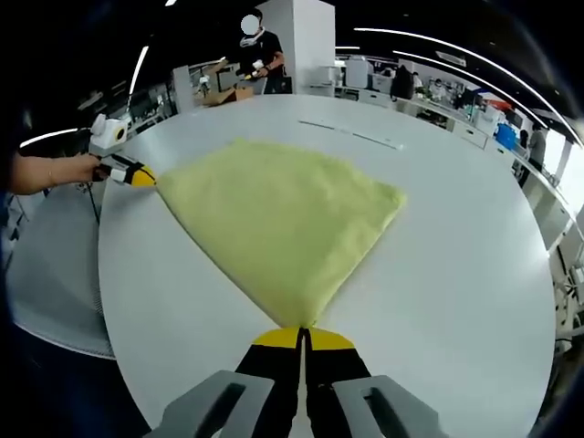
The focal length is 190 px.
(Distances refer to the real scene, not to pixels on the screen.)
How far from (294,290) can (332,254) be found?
0.162 ft

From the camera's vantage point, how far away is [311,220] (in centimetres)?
20.2

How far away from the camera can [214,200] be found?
23.7 cm

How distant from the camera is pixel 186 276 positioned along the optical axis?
16.0 centimetres

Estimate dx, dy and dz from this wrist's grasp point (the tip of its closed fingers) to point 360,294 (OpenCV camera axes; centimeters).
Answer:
(3.8, -0.9, 2.0)

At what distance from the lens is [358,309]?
0.456 feet

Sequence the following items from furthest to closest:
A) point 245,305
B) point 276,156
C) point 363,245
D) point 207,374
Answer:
point 276,156 → point 363,245 → point 245,305 → point 207,374

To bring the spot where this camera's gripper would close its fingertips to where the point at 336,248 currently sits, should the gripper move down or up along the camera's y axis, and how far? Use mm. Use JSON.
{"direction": "up", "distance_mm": 45}

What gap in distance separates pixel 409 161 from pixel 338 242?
0.271 m

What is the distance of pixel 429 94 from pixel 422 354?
5680 mm

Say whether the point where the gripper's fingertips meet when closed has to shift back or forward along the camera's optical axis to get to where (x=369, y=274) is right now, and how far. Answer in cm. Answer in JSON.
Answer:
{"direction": "forward", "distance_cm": 3.2}

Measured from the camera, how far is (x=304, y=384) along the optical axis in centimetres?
10.0

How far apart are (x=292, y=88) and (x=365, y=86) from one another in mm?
1022

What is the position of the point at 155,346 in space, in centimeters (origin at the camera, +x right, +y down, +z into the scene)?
(-12.4, 9.4, 11.1)

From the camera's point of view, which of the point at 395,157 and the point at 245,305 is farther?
the point at 395,157

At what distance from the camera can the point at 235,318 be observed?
135 mm

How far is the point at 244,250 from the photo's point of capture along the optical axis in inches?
7.09

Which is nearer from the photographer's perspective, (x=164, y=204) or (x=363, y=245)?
(x=363, y=245)

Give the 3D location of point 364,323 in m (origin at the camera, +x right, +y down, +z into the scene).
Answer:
(0.048, 0.065, 0.131)

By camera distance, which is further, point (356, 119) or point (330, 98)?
point (330, 98)

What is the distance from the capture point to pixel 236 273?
6.41 inches

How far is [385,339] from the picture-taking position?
0.393 feet

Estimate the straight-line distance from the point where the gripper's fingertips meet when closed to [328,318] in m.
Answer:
0.014

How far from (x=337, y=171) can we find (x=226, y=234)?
17.7 cm

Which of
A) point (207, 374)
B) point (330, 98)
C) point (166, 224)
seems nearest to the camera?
point (207, 374)

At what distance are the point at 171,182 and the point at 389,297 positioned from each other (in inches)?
14.78

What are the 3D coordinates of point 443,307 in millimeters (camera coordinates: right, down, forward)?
(127, 63, 130)
